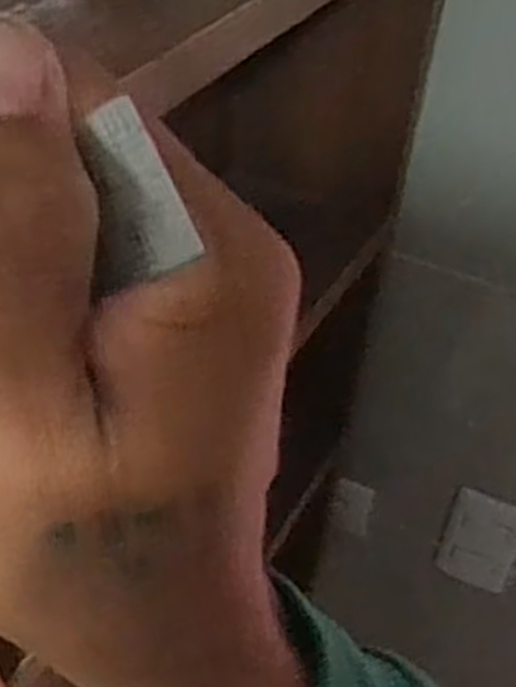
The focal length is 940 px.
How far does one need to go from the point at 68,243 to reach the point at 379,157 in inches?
19.87

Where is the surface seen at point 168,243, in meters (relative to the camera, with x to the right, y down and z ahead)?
(-0.015, -0.016, 0.153)

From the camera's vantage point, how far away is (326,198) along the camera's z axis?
2.175 feet

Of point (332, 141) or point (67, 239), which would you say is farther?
point (332, 141)

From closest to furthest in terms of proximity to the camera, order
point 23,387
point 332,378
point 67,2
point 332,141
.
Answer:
point 23,387 → point 67,2 → point 332,141 → point 332,378

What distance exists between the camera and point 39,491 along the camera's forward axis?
0.488 ft

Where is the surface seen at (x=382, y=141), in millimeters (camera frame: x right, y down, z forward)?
(79, -128, 620)

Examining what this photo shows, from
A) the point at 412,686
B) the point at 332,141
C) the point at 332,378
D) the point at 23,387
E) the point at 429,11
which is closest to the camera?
the point at 23,387

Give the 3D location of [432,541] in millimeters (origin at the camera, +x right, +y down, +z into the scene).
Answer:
(171, 194, 919)

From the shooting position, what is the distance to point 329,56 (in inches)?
24.30

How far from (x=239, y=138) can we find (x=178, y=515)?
1.787ft

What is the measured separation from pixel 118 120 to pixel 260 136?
52.9cm

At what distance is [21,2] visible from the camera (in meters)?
0.33

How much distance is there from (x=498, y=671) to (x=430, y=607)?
92mm

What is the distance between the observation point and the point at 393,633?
96.4cm

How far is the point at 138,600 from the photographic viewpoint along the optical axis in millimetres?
166

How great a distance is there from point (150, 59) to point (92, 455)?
177 millimetres

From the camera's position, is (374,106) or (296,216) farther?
(296,216)

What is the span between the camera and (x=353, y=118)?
2.057 feet

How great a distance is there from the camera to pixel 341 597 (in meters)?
0.97

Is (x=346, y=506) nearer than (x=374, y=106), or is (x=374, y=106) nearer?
(x=374, y=106)

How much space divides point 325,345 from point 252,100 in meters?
0.19

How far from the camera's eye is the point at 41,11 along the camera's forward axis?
0.32m
